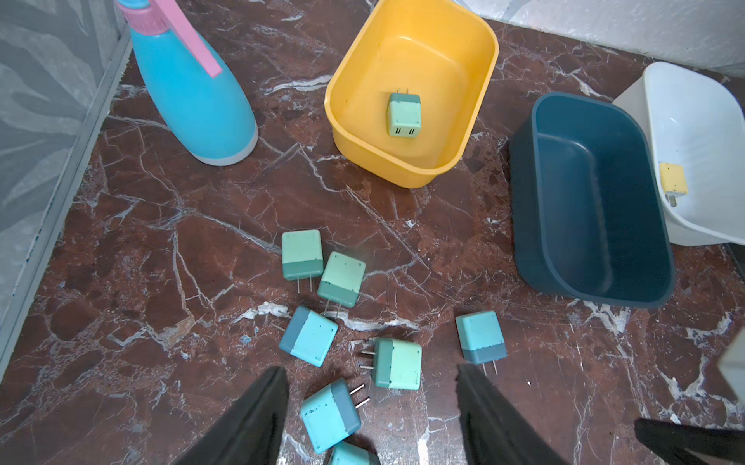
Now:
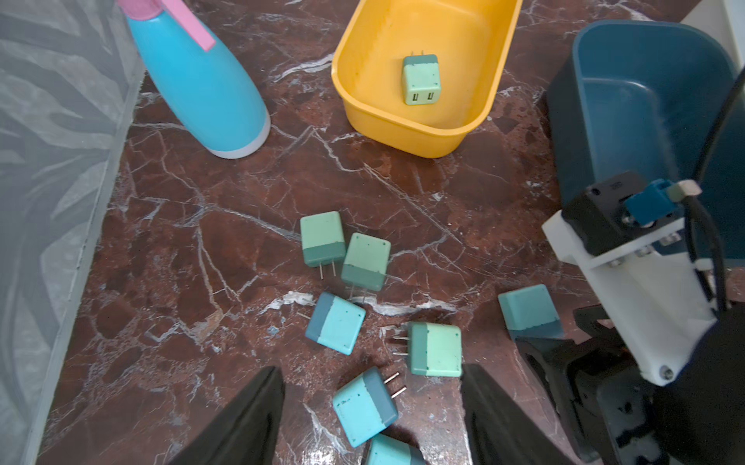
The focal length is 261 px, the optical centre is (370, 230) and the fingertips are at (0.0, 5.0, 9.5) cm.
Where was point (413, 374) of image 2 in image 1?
[376, 386]
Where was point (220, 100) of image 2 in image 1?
[213, 113]
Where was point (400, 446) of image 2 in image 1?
[360, 452]
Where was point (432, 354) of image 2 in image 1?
[395, 368]
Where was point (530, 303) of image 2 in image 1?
[482, 326]
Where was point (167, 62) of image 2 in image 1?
[165, 75]
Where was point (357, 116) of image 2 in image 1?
[343, 142]
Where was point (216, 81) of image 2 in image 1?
[212, 96]
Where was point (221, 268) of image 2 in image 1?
[196, 275]
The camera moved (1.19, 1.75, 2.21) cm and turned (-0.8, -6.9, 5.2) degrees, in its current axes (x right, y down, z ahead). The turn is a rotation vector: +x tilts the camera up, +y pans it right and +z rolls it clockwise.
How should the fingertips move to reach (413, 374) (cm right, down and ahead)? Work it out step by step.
Same point in image 1: (376, 386)
Lens distortion: small
Corrected for the turn = (376, 386) rotated by (0.8, 6.9, -5.2) degrees = (422, 381)
Parallax in x = 422 − 413 = 9 px, too small to triangulate
Estimated depth ≈ 25.2 cm
Right of the camera ≈ 4.1 cm
Down from the camera ≈ 13.0 cm
From the fingertips = (right, down, depth) − fingertips = (4.1, 13.0, 25.2) − (0.0, 5.0, 9.5) = (4.1, 8.0, 15.7) cm
Would the fingertips close on that exact spot? no
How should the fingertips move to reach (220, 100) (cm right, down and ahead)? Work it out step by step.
Same point in image 1: (213, 113)
Lens distortion: small
Corrected for the turn = (213, 113) rotated by (0.8, 6.9, -5.2) degrees = (243, 129)
Parallax in y = 129 − 100 = 29 px
Pixels from centre = 129 − 230 = -101 px
Depth = (focal length × move down − pixels from centre × move ahead) ÷ parallax = (261 × 1.75 − (-101) × 2.21) ÷ 29 = (456.75 − (-223.21)) ÷ 29 = 679.96 ÷ 29 = 23.4 cm
Right of the camera ≈ -13.5 cm
Down from the camera ≈ -11.0 cm
From the fingertips = (right, down, depth) − fingertips = (-13.5, -11.0, 23.4) − (0.0, 5.0, 9.5) = (-13.5, -16.0, 13.9) cm
Would the fingertips close on that exact spot? no
